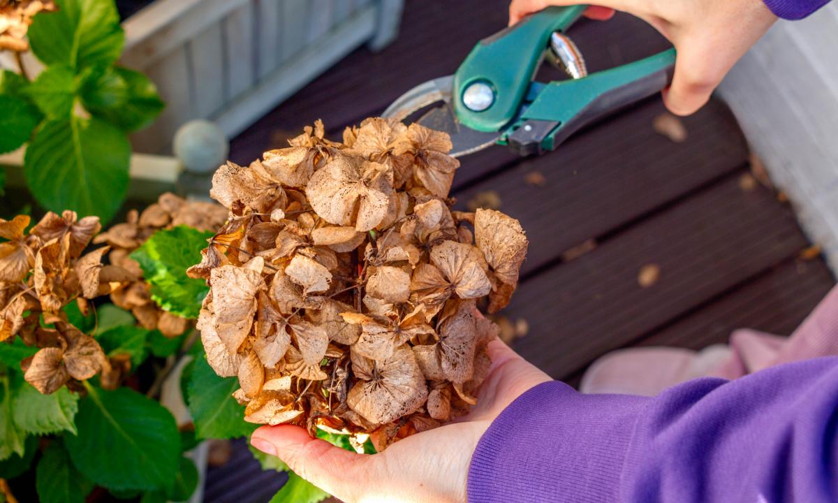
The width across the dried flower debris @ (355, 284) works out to 14 cm.
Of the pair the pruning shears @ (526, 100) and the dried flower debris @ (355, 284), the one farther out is the pruning shears.
